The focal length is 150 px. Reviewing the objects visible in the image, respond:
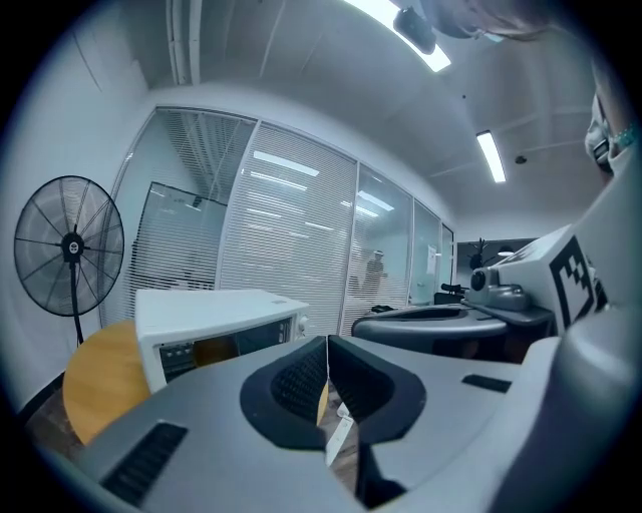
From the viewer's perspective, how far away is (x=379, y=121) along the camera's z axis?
169.9 centimetres

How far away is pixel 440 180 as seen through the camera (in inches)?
99.90

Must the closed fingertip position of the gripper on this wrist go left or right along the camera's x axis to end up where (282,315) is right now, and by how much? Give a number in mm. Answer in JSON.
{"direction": "left", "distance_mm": 111}

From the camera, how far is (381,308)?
1545mm

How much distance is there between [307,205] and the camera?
1252 mm

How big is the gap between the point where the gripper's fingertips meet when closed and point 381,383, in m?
0.06

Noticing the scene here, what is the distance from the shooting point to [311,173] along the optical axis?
1271 millimetres

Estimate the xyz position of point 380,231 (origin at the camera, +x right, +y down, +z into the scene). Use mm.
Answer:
(656, -289, 1665)

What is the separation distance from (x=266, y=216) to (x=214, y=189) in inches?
18.10

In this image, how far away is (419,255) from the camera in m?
2.06

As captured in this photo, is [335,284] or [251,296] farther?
[335,284]

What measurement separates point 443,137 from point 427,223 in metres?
1.54

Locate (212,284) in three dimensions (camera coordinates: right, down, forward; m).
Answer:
(-0.804, 0.196, 0.933)

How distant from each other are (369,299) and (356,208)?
3.194 feet

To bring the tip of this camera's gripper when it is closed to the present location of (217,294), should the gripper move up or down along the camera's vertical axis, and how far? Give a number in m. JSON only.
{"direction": "down", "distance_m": 0.057}

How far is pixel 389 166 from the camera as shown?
1.79 m

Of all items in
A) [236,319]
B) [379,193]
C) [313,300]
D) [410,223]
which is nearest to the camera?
[236,319]

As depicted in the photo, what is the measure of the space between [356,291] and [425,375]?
149.5 centimetres

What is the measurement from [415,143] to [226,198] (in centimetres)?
296.6

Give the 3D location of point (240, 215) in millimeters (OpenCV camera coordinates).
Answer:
(-614, -302, 1005)

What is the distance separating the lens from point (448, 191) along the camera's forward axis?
9.105ft

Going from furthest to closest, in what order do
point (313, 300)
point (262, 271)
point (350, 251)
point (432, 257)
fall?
point (432, 257) > point (350, 251) > point (313, 300) > point (262, 271)

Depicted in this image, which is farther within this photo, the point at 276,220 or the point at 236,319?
the point at 276,220

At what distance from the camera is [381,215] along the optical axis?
1684 millimetres

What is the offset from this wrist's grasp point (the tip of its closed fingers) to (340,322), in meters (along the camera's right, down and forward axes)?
(0.154, 0.580, 1.276)

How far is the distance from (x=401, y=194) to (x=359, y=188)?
0.80 metres

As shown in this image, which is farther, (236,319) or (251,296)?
(251,296)
